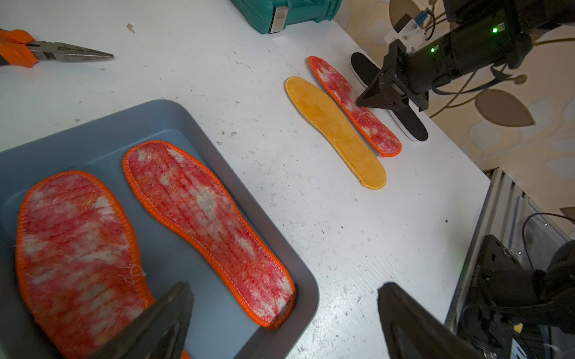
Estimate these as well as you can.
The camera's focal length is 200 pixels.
A list sorted from nearest to farthest from the camera puts the red-speckled insole at (x=178, y=190) before the yellow insole at (x=322, y=112). Is that order wrong or correct? Answer: correct
To push the red-speckled insole at (x=178, y=190) out of the shot without it ever being centred, should the camera turn right or left? Answer: right
